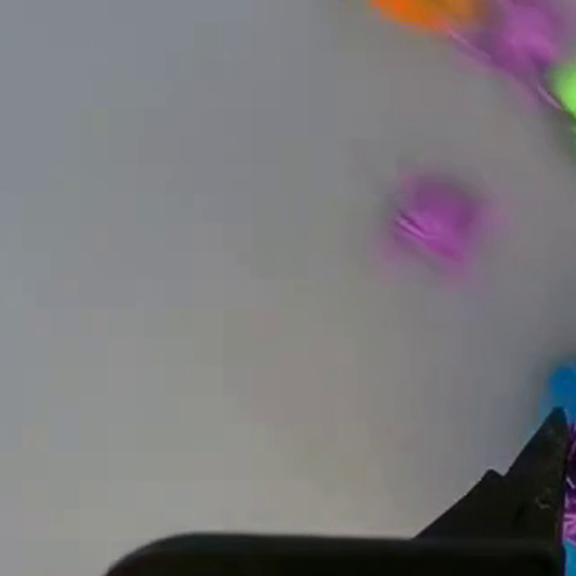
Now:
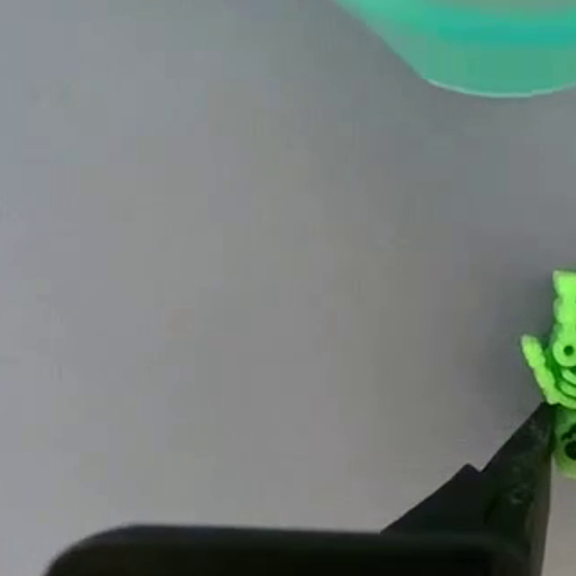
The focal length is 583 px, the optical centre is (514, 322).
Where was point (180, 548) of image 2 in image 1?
on the gripper
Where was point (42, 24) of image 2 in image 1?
out of view
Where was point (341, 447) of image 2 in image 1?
out of view
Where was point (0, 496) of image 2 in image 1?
out of view
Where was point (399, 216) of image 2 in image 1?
out of view
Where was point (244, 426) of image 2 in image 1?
out of view
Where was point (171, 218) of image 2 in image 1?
out of view
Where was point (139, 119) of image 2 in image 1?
out of view
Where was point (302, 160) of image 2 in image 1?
out of view
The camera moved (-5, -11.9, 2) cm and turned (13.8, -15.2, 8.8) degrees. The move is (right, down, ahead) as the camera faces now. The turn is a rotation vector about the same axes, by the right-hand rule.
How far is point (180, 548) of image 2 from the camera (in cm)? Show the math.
Match in image 1: it moves with the camera, so can't triangulate
Depth by eye ~ 3.5 cm
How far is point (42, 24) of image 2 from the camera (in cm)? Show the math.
Match in image 1: out of view, so can't triangulate
Depth by eye ~ 9.3 cm
